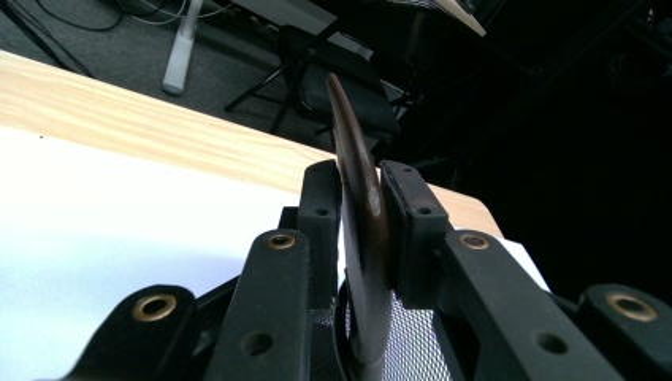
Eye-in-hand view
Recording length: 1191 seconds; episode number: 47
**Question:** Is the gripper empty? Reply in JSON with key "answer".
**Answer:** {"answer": "no"}

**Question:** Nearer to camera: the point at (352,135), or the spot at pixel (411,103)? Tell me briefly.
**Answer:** Looks like the point at (352,135).

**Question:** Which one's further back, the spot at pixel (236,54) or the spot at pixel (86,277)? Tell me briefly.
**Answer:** The spot at pixel (236,54), it's more distant.

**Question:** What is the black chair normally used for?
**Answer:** Sitting on

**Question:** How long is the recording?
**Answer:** 1191 seconds

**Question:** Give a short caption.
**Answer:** Black gripper holding a dark brown curved object

